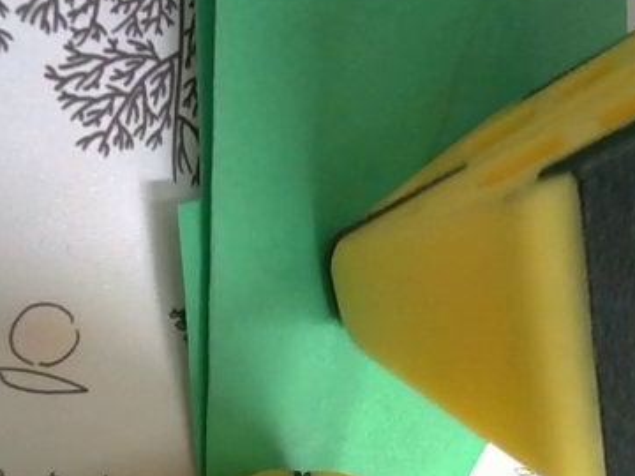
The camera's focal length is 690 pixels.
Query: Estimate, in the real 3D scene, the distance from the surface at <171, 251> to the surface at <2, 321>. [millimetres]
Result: Around 21 mm.
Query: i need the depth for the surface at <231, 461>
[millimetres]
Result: Around 87 mm.
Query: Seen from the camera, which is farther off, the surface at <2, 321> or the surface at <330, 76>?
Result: The surface at <330, 76>.
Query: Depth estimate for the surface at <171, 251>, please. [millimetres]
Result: Around 82 mm.
